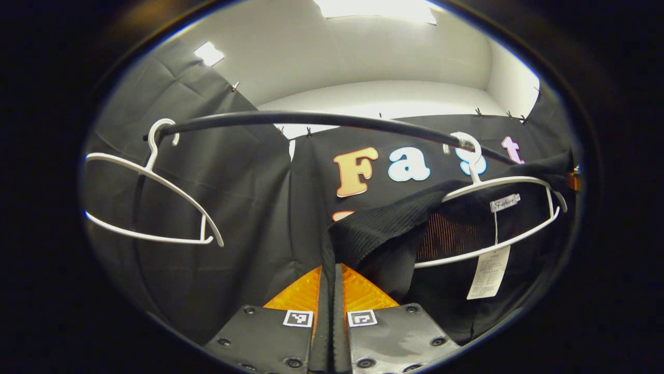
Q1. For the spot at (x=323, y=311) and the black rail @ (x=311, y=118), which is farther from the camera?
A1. My answer is the black rail @ (x=311, y=118).

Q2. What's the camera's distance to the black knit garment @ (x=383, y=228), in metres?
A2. Estimated at 0.12 m.

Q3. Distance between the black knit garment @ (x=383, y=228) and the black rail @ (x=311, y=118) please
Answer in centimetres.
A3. I'd say 15 cm.

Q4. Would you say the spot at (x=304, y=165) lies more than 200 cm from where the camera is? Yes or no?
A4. no

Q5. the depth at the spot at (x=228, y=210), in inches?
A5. The spot at (x=228, y=210) sits about 24 in away.

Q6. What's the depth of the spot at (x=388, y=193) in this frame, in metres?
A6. It's about 0.81 m away.

